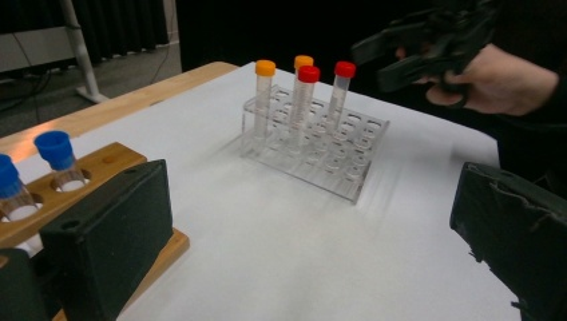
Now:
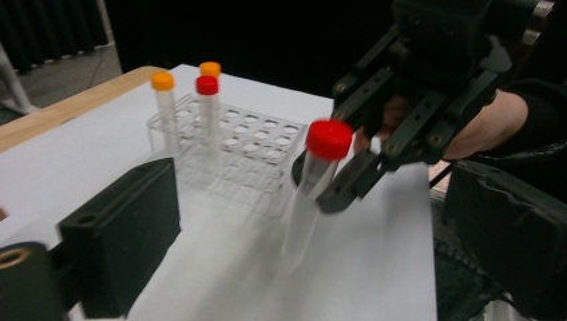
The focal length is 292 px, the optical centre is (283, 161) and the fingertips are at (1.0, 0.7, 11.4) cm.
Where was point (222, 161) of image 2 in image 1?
[308, 145]
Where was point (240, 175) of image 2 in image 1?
[323, 161]
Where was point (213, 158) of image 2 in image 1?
[299, 142]
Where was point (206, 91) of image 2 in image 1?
[308, 79]
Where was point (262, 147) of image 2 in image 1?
[349, 136]
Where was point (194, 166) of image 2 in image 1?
[278, 149]
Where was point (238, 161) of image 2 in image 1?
[324, 147]
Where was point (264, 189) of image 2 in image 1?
[345, 175]
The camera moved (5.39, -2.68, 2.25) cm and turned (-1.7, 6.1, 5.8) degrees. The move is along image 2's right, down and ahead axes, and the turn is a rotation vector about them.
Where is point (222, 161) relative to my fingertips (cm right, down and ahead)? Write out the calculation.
In image 1: (308, 145)
Lens distortion: small
Without the rotation = (308, 145) rotated by (1.7, -6.1, -5.8) degrees = (275, 135)
Disparity in x = 275 − 222 = 53 px
Pixels from centre = 275 − 283 = -8 px
Depth = (focal length × move right − pixels from centre × move ahead) / disparity = (292 × 5.39 − (-8) × 2.25) / 53 = (1573.88 − (-18)) / 53 = 1591.88 / 53 = 30.0 cm
Right of the camera = (x − centre x) × depth / focal length = (222 − 283) × 30.0 / 292 = -6.3 cm
Down from the camera = (y − centre y) × depth / focal length = (161 − 161) × 30.0 / 292 = 0.0 cm
Offset = (right, down, depth) − fingertips = (-6.3, 0.0, 30.0) − (1.0, 0.7, 11.4) = (-7.3, -0.7, 18.6) cm
Between the fingers? no
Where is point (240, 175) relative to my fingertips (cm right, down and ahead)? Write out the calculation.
In image 1: (323, 161)
Lens distortion: small
Without the rotation = (323, 161) rotated by (1.7, -6.1, -5.8) degrees = (291, 150)
Disparity in x = 291 − 240 = 51 px
Pixels from centre = 291 − 283 = 8 px
Depth = (focal length × move right − pixels from centre × move ahead) / disparity = (292 × 5.39 − 8 × 2.25) / 51 = (1573.88 − 18) / 51 = 1555.88 / 51 = 30.5 cm
Right of the camera = (x − centre x) × depth / focal length = (240 − 283) × 30.5 / 292 = -4.5 cm
Down from the camera = (y − centre y) × depth / focal length = (175 − 161) × 30.5 / 292 = 1.5 cm
Offset = (right, down, depth) − fingertips = (-4.5, 1.5, 30.5) − (1.0, 0.7, 11.4) = (-5.5, 0.8, 19.1) cm
Between the fingers? no
